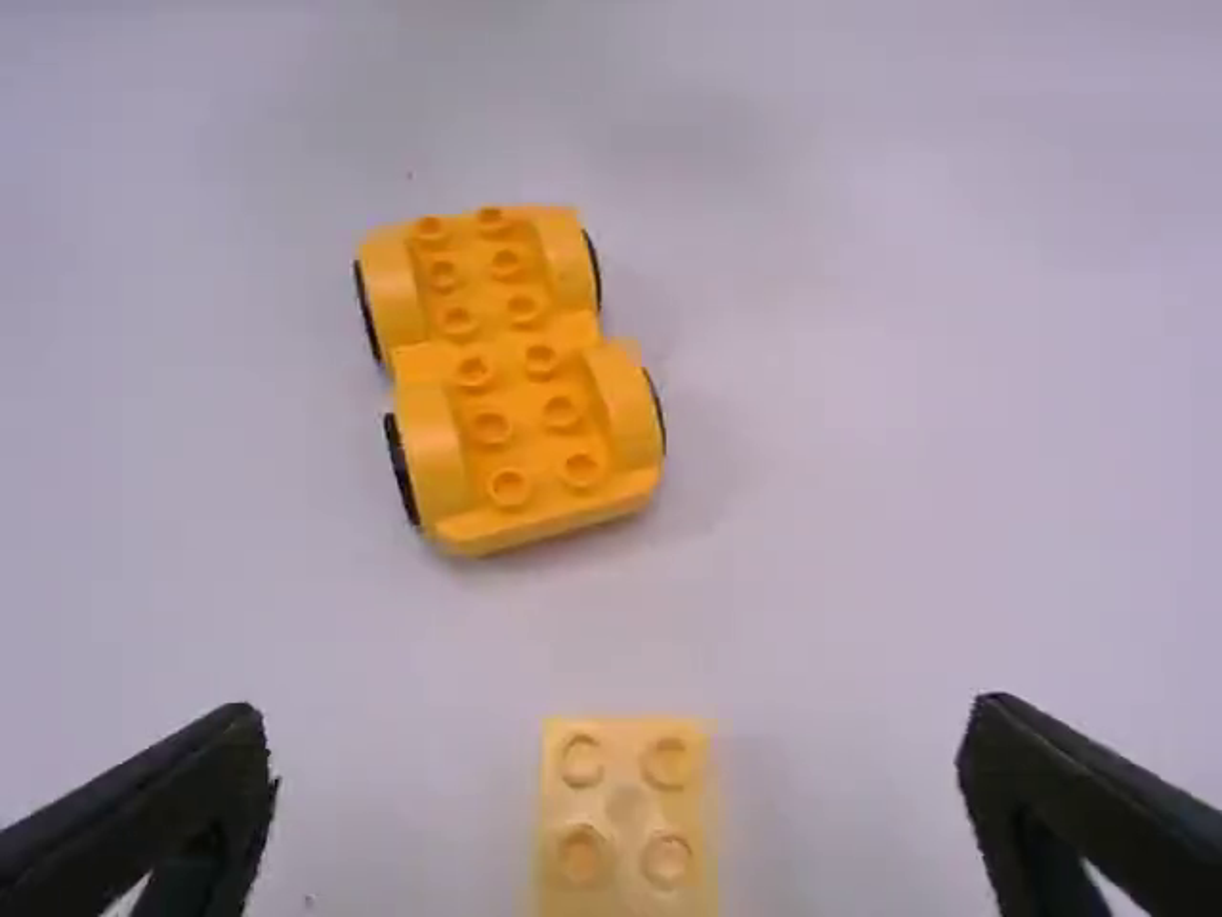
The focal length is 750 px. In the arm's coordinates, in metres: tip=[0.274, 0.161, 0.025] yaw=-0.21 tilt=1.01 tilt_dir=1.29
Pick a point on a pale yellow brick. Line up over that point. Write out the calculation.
Pale yellow brick: at (629, 816)
Going straight down, the gripper lands at: (590, 799)
Offset right in the image ≈ 0.007 m
Offset up in the image ≈ -0.003 m
Image right, in the arm's axes = (cos(yaw), sin(yaw)) = (cos(-0.21), sin(-0.21)) = (0.978, -0.208)
Image up, in the arm's axes = (-sin(yaw), cos(yaw)) = (0.208, 0.978)
Move = offset right × image right + offset up × image up = 0.007 × (0.978, -0.208) + (-0.003) × (0.208, 0.978) = (0.006, -0.004) m
New position = tip + move = (0.274, 0.161) + (0.006, -0.004) = (0.280, 0.157) m
Length of the move = √(0.006² + (-0.004)²) = 0.007 m
Lined up before moving (within 0.02 m)? 0.007 < 0.02, so yes
